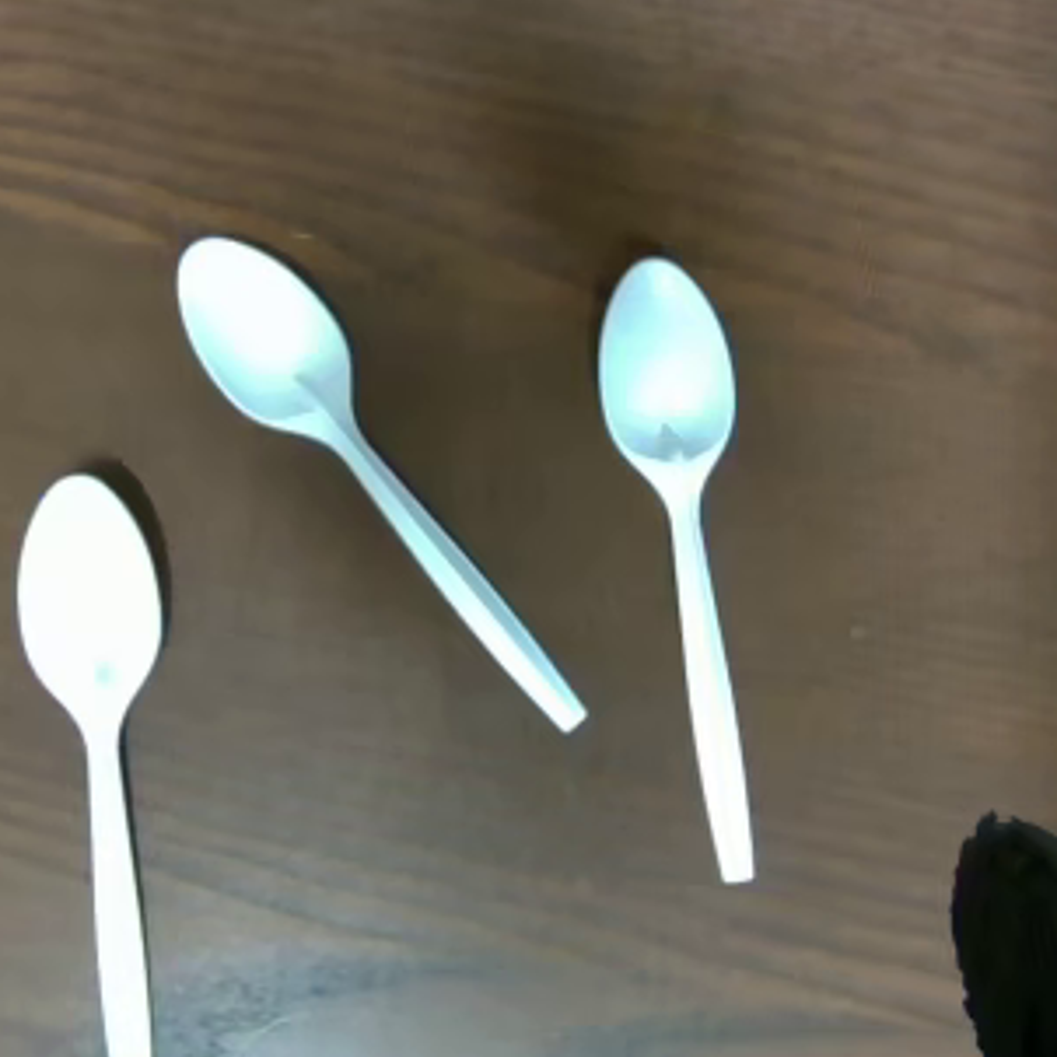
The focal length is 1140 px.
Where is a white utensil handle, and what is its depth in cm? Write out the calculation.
Position in the image: (694, 582)
Opposite edges: (683, 503), (737, 881)
Size in the image = sqrt((737 - 683)^2 + (881 - 503)^2) = 382 px
Physical size: about 10.1 cm
Depth = focal length * physical size / size in the image = 1140 * 10.1 / 382 = 30.1 cm
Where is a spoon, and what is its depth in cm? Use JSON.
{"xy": [267, 337], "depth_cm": 32.1}
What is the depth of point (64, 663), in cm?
30.7
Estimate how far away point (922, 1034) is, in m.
0.290
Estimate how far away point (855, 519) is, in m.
0.319
